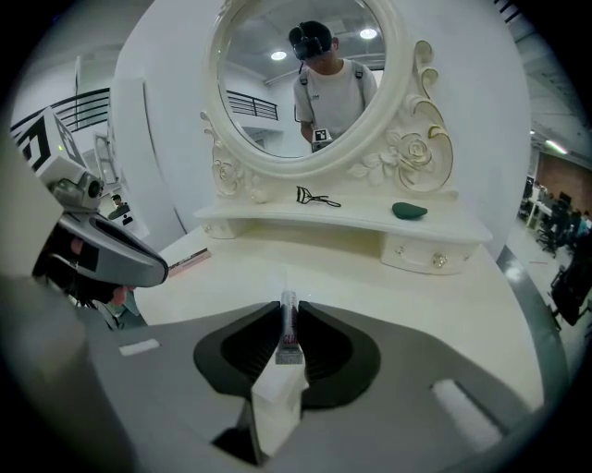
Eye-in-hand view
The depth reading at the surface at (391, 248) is 20.3 cm.
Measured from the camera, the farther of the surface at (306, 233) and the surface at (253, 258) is the surface at (306, 233).
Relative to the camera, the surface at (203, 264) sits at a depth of 31.5 cm.
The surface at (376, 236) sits 29.6 cm from the camera.
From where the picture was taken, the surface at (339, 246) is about 29.7 cm away.
